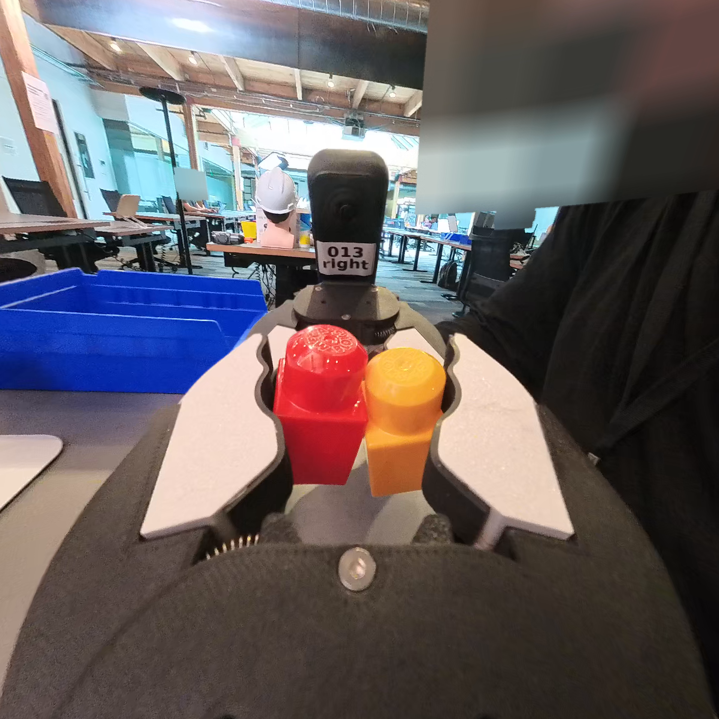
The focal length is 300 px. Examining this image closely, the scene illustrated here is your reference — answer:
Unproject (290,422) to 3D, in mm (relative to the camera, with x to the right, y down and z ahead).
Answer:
(-22, 20, 95)

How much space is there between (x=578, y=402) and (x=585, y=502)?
0.872 ft

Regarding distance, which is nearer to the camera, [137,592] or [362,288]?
[137,592]

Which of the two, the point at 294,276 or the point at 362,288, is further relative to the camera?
the point at 294,276

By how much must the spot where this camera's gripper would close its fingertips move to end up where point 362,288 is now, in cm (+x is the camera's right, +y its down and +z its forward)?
(0.2, -4.1, 7.7)

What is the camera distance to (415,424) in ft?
0.318

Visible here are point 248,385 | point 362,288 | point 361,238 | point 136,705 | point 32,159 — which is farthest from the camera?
point 32,159

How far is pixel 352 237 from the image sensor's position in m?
0.192

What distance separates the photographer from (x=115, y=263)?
156.24 inches

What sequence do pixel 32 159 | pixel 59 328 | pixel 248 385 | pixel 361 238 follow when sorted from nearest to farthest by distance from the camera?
pixel 248 385
pixel 361 238
pixel 59 328
pixel 32 159

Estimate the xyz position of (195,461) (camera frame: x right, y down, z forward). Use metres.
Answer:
(-0.038, 0.024, 0.071)

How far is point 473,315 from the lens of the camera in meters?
0.459

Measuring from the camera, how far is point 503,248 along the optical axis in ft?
7.903

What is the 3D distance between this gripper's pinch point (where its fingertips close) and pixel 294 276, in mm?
2195

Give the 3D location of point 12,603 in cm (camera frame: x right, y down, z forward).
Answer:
(-19.7, 13.9, 17.2)

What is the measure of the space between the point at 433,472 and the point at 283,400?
5.1 centimetres

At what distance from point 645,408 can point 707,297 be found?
8.3 cm

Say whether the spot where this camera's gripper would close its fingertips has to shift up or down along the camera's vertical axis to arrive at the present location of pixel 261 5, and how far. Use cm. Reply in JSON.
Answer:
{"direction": "up", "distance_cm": 355.2}

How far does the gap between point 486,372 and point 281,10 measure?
470.5 cm

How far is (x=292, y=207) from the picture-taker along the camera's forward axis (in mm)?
1578

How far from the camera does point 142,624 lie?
43 millimetres

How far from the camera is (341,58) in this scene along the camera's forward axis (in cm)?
331.0

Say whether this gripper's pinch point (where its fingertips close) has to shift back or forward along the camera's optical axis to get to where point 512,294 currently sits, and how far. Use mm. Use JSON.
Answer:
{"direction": "forward", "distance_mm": 261}

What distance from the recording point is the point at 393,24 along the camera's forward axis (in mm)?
2859

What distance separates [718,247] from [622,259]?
0.058 meters

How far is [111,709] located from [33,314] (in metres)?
0.402

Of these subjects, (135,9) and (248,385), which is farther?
(135,9)
